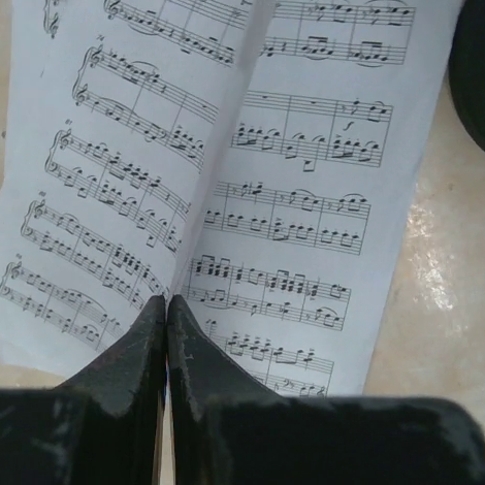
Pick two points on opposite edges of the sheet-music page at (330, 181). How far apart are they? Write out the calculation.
Real size ~ 8.9 cm
Opposite edges: (227, 154), (410, 202)
Size in pixels = sqrt((410 - 227)**2 + (202 - 154)**2) = 189 px
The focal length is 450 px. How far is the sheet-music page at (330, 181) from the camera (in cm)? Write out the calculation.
Distance from the camera = focal length * real size / size in pixels = 450 * 8.9 / 189 = 21.2 cm
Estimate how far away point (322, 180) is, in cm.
21.4
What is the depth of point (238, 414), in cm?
3.3
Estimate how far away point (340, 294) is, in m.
0.22
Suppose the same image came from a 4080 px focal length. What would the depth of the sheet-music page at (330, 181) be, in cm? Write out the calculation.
Distance from the camera = focal length * real size / size in pixels = 4080 * 8.9 / 189 = 192.1 cm
